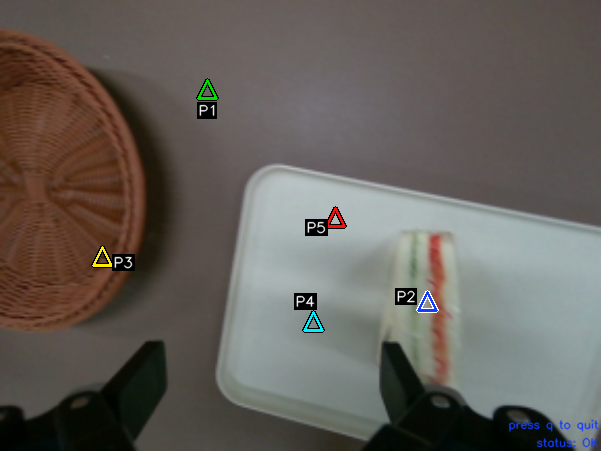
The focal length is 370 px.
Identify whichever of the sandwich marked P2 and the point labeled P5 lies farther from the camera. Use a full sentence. Checking the sandwich marked P2 against the point labeled P5, the farther from the camera turns out to be the point labeled P5.
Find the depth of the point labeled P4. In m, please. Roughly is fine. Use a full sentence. The point labeled P4 sits 0.38 metres from the camera.
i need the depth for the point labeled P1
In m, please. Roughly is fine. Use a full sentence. The camera sees the point labeled P1 at a depth of 0.37 metres.
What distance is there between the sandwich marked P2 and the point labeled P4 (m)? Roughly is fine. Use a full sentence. From the sandwich marked P2 to the point labeled P4 it is 0.13 metres.
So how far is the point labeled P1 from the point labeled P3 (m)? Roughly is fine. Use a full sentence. The Euclidean distance from the point labeled P1 to the point labeled P3 measures 0.21 metres.
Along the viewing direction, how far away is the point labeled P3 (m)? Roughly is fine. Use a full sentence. The range from the camera to the point labeled P3 is 0.39 metres.
